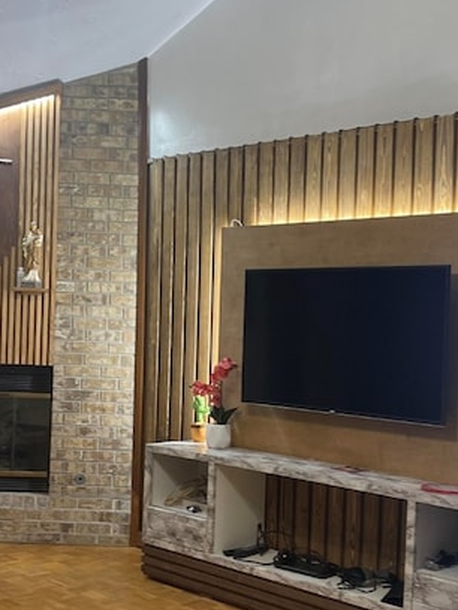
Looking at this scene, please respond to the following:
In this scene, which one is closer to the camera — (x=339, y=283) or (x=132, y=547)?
(x=339, y=283)

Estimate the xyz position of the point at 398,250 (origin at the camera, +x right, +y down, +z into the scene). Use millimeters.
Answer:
(788, -252, 4394)

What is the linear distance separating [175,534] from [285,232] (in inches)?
66.6

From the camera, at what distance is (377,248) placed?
449 centimetres

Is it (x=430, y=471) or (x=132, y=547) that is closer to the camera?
(x=430, y=471)

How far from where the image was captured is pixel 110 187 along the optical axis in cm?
593

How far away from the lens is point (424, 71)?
446 cm

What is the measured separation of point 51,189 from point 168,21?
1.25 metres

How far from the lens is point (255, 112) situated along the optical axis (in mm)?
5262

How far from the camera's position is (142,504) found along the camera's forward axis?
5715 mm

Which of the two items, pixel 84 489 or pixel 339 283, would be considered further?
pixel 84 489

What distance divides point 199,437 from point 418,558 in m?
1.65

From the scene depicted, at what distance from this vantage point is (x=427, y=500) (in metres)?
3.88

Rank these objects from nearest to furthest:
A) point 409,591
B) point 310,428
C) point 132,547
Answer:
1. point 409,591
2. point 310,428
3. point 132,547

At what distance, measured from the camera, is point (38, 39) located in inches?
205

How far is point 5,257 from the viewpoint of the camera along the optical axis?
595 cm

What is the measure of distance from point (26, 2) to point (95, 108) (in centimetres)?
124

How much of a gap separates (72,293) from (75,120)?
1090mm

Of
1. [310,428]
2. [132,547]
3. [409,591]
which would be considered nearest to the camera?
[409,591]

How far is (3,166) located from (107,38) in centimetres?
111

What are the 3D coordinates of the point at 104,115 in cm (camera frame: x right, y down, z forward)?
(-79, -119, 595)

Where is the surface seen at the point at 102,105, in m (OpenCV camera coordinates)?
(-0.80, -1.25, 5.94)

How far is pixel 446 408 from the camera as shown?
13.6 feet
